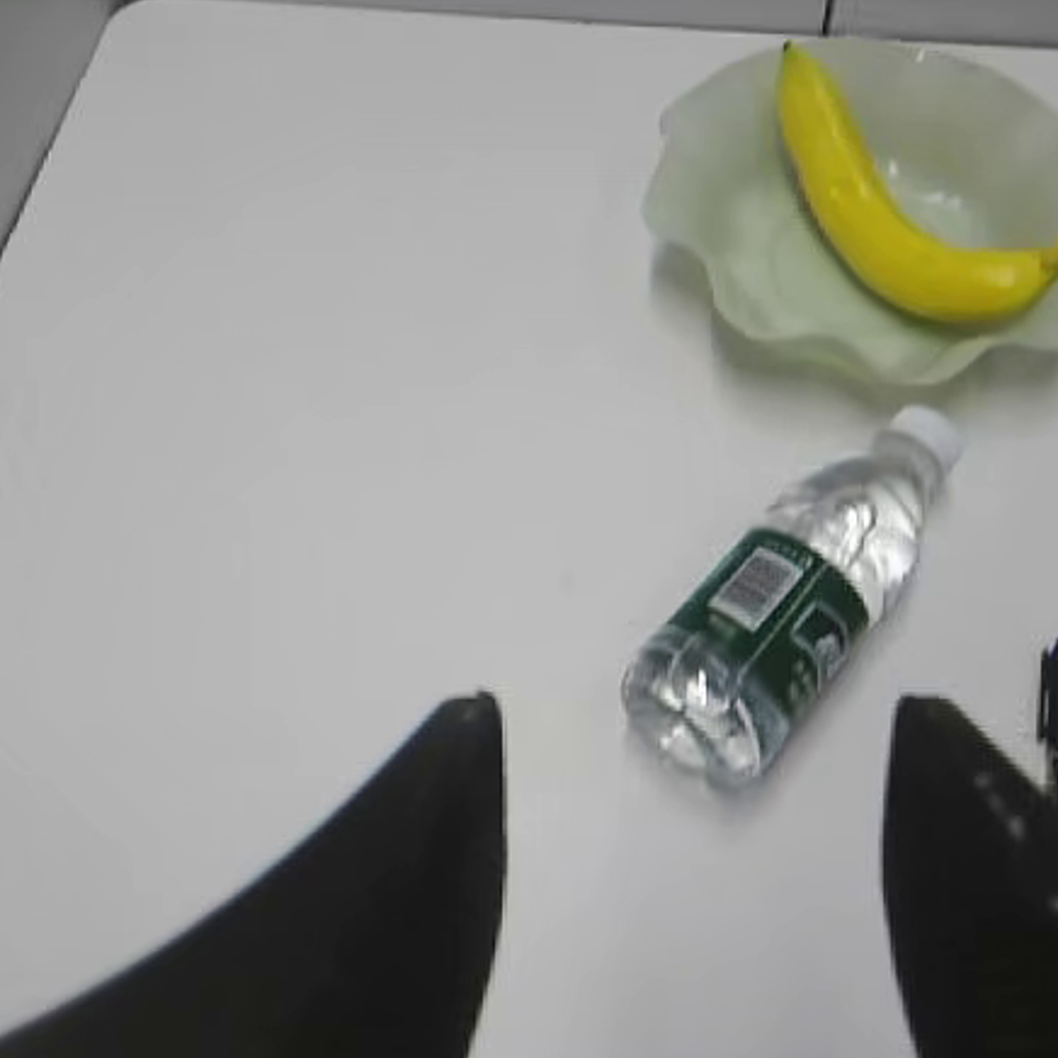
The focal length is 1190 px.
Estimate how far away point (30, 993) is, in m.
0.39
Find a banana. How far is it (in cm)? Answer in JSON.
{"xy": [935, 280], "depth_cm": 53.7}
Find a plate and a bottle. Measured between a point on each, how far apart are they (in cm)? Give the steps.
Plate: pixel (983, 163), depth ≈ 60.0 cm
Bottle: pixel (729, 675), depth ≈ 40.6 cm
Difference across the image ≈ 26.1 cm
Depth difference = 60.0 - 40.6 = 19.4 cm
Total distance = sqrt(difference across the image^2 + depth difference^2) = sqrt(26.1^2 + 19.4^2) = 32.5 cm
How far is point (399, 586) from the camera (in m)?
0.48
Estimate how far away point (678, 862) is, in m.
0.42
